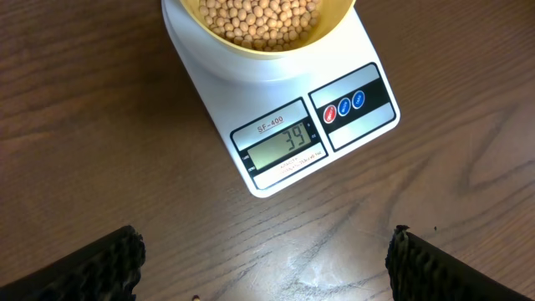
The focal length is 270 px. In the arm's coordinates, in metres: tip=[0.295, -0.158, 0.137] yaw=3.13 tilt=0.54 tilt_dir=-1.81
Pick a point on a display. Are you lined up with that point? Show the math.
Display: pixel (292, 138)
Where the gripper would land: (245, 200)
Offset right in the image: about 0.037 m
Offset up in the image: about 0.053 m
Image right, in the arm's axes = (cos(yaw), sin(yaw)) = (cos(3.13), sin(3.13)) = (-1.000, 0.012)
Image up, in the arm's axes = (-sin(yaw), cos(yaw)) = (-0.012, -1.000)
Move = offset right * image right + offset up * image up = 0.037 * (-1.000, 0.012) + 0.053 * (-0.012, -1.000) = (-0.038, -0.053) m
Goal = tip + move = (0.295, -0.158) + (-0.038, -0.053) = (0.257, -0.211) m
Length of the move = sqrt((-0.038)^2 + (-0.053)^2) = 0.065 m
Lined up (within 0.02 m)? 0.065 >= 0.02, so no
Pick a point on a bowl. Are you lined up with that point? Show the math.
Bowl: pixel (329, 15)
Where the gripper would land: (245, 200)
Offset right in the image: about 0.052 m
Offset up in the image: about 0.133 m
Image right, in the arm's axes = (cos(yaw), sin(yaw)) = (cos(3.13), sin(3.13)) = (-1.000, 0.012)
Image up, in the arm's axes = (-sin(yaw), cos(yaw)) = (-0.012, -1.000)
Move = offset right * image right + offset up * image up = 0.052 * (-1.000, 0.012) + 0.133 * (-0.012, -1.000) = (-0.054, -0.132) m
Goal = tip + move = (0.295, -0.158) + (-0.054, -0.132) = (0.241, -0.290) m
Length of the move = sqrt((-0.054)^2 + (-0.132)^2) = 0.143 m
Lined up (within 0.02 m)? 0.143 >= 0.02, so no
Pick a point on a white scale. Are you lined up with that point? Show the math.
White scale: pixel (303, 105)
Where the gripper would land: (245, 200)
Offset right in the image: about 0.046 m
Offset up in the image: about 0.081 m
Image right, in the arm's axes = (cos(yaw), sin(yaw)) = (cos(3.13), sin(3.13)) = (-1.000, 0.012)
Image up, in the arm's axes = (-sin(yaw), cos(yaw)) = (-0.012, -1.000)
Move = offset right * image right + offset up * image up = 0.046 * (-1.000, 0.012) + 0.081 * (-0.012, -1.000) = (-0.047, -0.080) m
Goal = tip + move = (0.295, -0.158) + (-0.047, -0.080) = (0.248, -0.238) m
Length of the move = sqrt((-0.047)^2 + (-0.080)^2) = 0.093 m
Lined up (within 0.02 m)? 0.093 >= 0.02, so no
